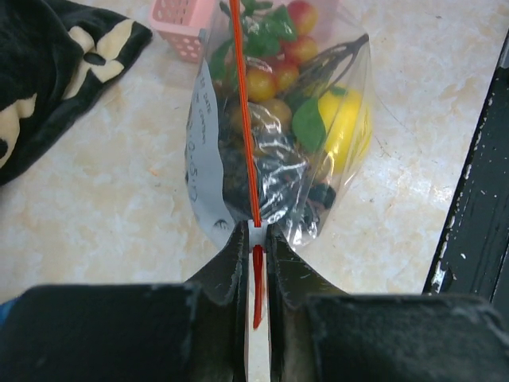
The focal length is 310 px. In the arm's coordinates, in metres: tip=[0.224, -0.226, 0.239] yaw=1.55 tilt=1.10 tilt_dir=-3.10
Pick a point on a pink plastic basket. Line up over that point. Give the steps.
Pink plastic basket: at (172, 12)
Going straight down, the gripper lands at: (287, 249)
Gap right in the picture ≈ -0.134 m
Gap up in the picture ≈ 0.291 m
Picture right, in the arm's axes = (cos(yaw), sin(yaw)) = (cos(1.55), sin(1.55)) = (0.021, 1.000)
Picture up, in the arm's axes = (-sin(yaw), cos(yaw)) = (-1.000, 0.021)
Move = gap right × picture right + gap up × picture up = -0.134 × (0.021, 1.000) + 0.291 × (-1.000, 0.021) = (-0.294, -0.128) m
New position = tip + move = (0.224, -0.226) + (-0.294, -0.128) = (-0.070, -0.354) m
Length of the move = √((-0.294)² + (-0.128)²) = 0.321 m
Lined up to begin with (within 0.02 m)? 0.321 ≥ 0.02, so no
